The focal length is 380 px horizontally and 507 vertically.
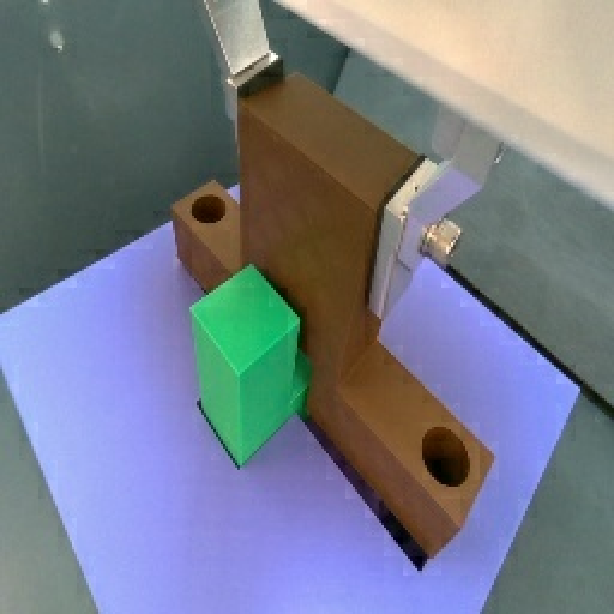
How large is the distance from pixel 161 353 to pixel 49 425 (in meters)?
0.053

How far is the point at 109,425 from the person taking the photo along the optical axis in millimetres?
169

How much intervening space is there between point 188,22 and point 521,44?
0.287 m

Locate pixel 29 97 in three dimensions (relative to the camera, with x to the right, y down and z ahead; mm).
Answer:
(-171, -100, 235)

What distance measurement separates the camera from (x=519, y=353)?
22.0cm

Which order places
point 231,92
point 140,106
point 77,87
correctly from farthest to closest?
1. point 140,106
2. point 77,87
3. point 231,92

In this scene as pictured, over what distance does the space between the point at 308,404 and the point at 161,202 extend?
20.8cm

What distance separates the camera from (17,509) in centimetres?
19.5

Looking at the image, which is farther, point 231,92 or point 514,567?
point 514,567

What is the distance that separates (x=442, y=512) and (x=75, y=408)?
0.160m

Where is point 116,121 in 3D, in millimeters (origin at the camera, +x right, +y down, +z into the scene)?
(-135, -102, 273)

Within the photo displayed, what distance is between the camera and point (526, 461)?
0.600 feet

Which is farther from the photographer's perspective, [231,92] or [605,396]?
[605,396]

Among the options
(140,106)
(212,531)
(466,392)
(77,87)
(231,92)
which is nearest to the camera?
(231,92)

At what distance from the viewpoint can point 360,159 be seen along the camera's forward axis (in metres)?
0.117

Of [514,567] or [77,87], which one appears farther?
[77,87]

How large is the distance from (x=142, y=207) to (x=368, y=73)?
0.795 feet

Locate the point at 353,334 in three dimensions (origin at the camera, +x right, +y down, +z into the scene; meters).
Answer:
(0.020, 0.008, 0.141)

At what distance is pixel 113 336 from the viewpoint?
0.636 ft

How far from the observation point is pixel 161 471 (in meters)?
0.161

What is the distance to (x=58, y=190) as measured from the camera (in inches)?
10.25

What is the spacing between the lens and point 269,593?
0.142m

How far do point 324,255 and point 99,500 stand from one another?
0.118 metres
